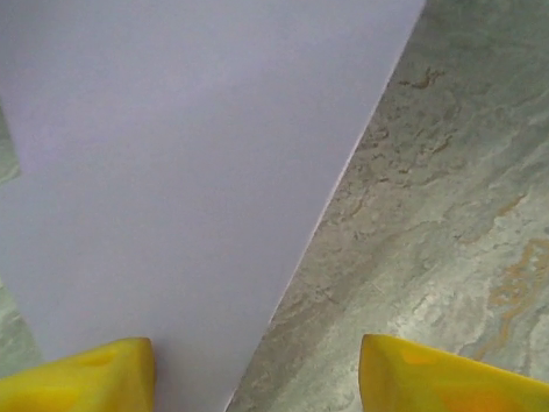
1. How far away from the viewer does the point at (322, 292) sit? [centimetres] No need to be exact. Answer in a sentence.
In this image, the depth of the point at (322, 292) is roughly 13 centimetres.
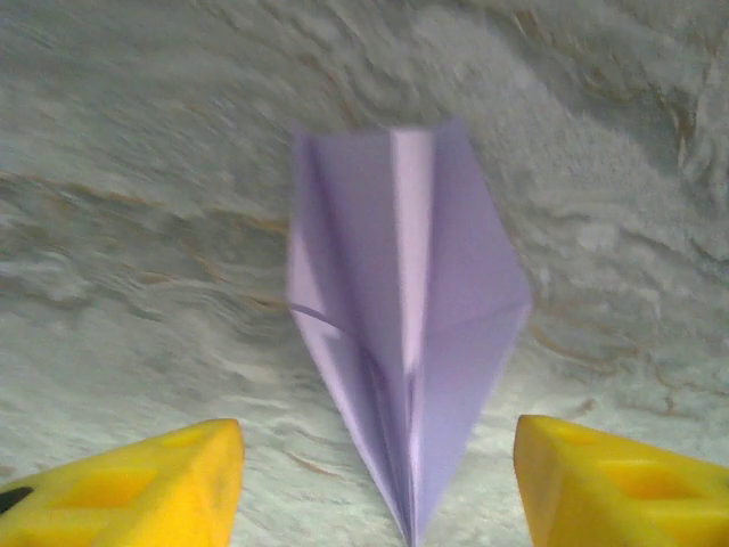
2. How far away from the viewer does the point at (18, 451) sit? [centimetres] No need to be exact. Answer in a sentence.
In this image, the depth of the point at (18, 451) is roughly 20 centimetres.
